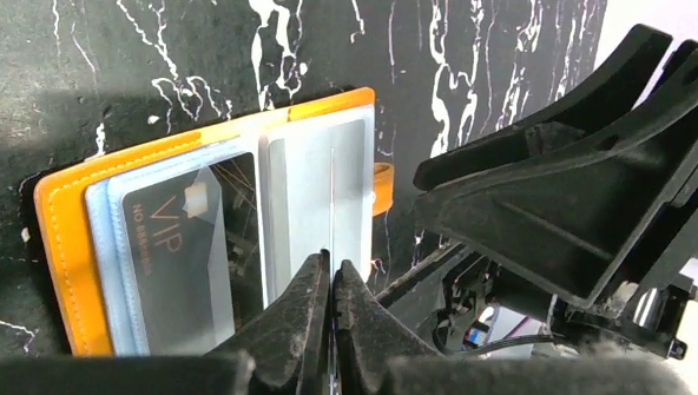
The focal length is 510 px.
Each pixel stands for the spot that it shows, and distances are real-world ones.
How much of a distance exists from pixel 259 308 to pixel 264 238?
31mm

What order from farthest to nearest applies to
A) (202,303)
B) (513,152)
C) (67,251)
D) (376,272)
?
(376,272) → (513,152) → (202,303) → (67,251)

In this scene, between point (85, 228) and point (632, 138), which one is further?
point (632, 138)

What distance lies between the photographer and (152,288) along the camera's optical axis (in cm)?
16.3

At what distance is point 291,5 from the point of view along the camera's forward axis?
19.9 centimetres

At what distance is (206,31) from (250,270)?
3.53 inches

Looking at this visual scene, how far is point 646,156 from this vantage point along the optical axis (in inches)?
7.25

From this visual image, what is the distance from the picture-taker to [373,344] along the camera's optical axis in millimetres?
83

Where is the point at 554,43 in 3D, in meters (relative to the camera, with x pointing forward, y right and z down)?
(0.465, 0.186, -0.139)

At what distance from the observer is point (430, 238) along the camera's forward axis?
357 millimetres

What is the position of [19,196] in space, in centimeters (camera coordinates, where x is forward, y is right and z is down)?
(13.5, -8.9, 0.0)

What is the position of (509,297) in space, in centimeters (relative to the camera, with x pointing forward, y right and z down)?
(46.0, 14.5, 9.0)

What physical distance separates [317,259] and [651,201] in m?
0.125

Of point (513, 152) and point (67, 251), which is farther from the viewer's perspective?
point (513, 152)

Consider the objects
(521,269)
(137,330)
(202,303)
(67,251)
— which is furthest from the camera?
(521,269)

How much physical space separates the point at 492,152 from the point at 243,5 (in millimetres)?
129

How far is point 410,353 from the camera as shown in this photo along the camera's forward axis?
80 millimetres

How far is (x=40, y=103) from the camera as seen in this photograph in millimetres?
134

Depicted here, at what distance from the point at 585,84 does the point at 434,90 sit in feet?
0.310

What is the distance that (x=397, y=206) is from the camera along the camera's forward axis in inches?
12.08

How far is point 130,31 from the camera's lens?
149 millimetres

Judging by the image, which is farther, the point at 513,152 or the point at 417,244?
the point at 417,244

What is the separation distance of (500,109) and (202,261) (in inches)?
11.58
